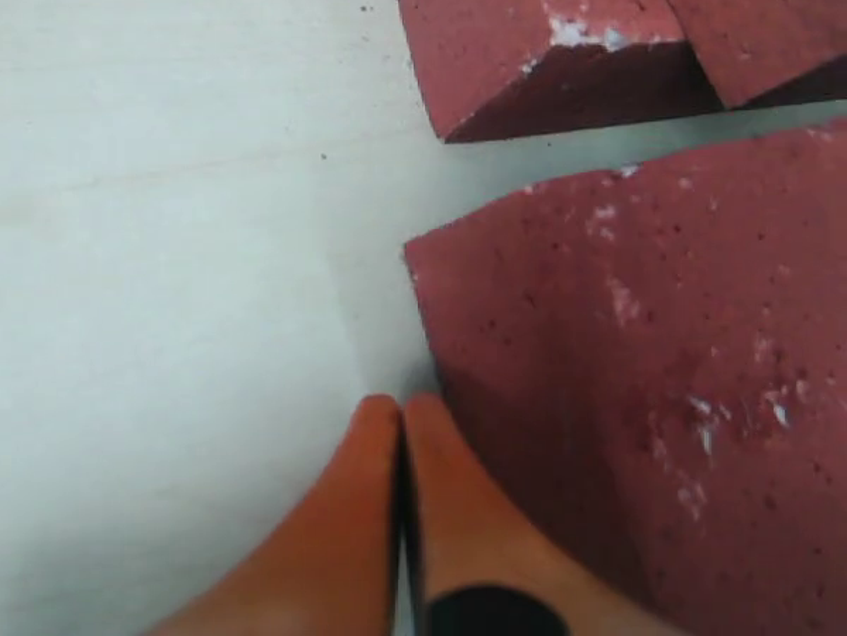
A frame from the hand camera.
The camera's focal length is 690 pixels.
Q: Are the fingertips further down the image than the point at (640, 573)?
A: No.
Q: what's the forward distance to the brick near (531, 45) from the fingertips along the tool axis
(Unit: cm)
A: 2.8 cm.
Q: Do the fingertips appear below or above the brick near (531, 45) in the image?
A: Below.
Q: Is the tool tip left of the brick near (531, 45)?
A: Yes.
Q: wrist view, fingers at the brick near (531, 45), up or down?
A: Up.
